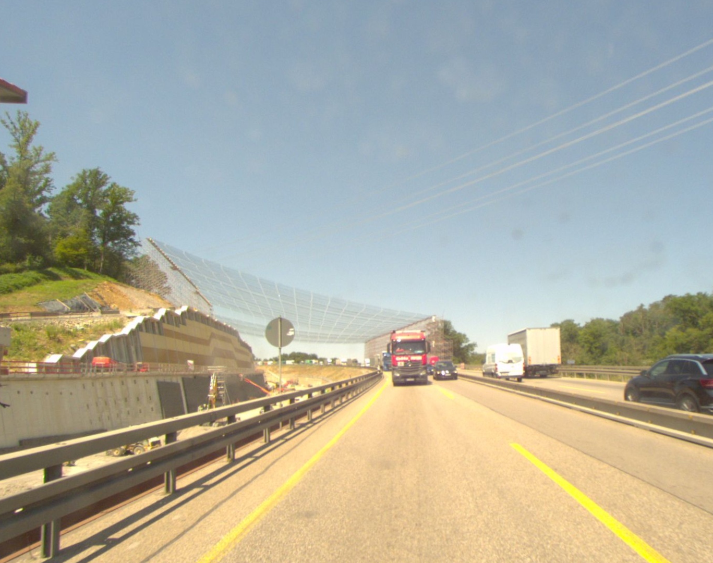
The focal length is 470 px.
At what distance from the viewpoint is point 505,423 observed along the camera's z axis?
452 inches

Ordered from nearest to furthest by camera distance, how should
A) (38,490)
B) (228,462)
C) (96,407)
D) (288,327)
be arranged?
(38,490) < (228,462) < (288,327) < (96,407)

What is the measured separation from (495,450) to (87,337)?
7122 cm

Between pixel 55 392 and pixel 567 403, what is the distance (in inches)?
1958

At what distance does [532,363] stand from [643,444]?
26.0 meters

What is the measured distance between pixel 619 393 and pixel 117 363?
194ft

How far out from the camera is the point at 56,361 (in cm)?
5743

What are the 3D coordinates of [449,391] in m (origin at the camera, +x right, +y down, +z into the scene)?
(5.23, 5.93, 24.73)

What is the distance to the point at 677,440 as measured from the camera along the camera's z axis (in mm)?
7526

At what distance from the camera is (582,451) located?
7579 mm

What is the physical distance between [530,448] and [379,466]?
2.97 m

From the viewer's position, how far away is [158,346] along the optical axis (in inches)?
3250

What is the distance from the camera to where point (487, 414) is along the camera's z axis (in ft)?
44.7

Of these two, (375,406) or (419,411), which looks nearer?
(419,411)

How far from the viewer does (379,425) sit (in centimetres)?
1234

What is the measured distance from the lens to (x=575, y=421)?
11263 millimetres

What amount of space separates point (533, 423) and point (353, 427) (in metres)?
4.70

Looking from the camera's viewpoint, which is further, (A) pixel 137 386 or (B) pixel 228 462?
(A) pixel 137 386

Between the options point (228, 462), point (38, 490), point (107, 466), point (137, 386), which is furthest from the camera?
point (137, 386)

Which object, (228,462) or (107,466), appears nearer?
(107,466)

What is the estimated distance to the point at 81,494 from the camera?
4.08m

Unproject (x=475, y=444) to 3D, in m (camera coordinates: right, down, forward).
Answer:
(2.43, 3.21, 8.84)

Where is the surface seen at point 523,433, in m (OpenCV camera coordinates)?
(3.77, 3.35, 9.74)
